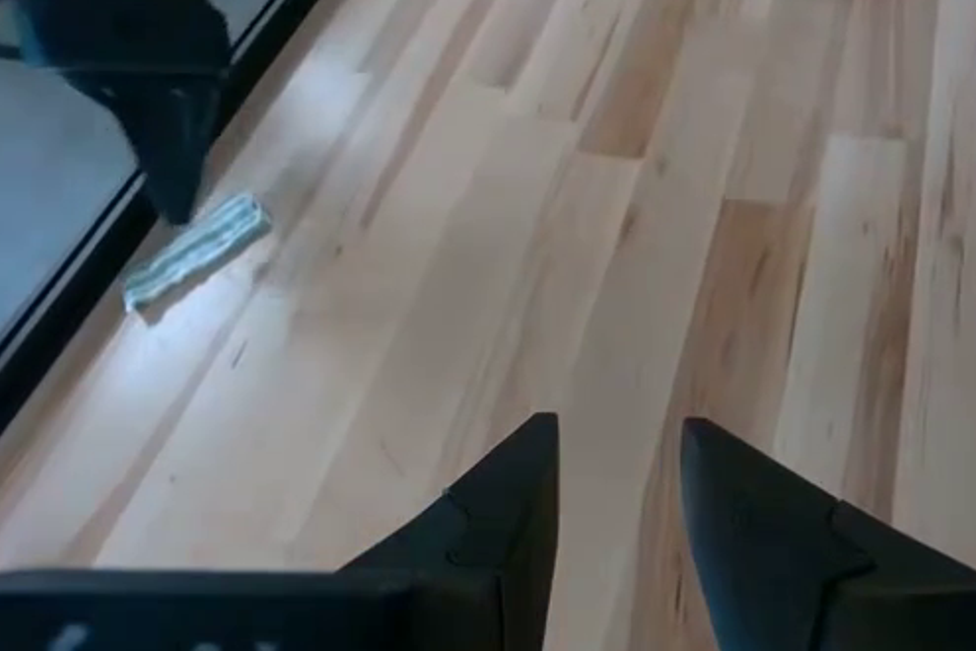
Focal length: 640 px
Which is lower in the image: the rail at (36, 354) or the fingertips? The fingertips are lower in the image.
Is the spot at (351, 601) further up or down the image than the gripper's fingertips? The spot at (351, 601) is further down in the image.
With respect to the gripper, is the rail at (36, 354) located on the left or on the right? Left, I think.
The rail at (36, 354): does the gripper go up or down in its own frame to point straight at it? It's down in the gripper's frame.
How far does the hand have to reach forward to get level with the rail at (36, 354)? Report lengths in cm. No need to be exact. Approximately 21 cm.
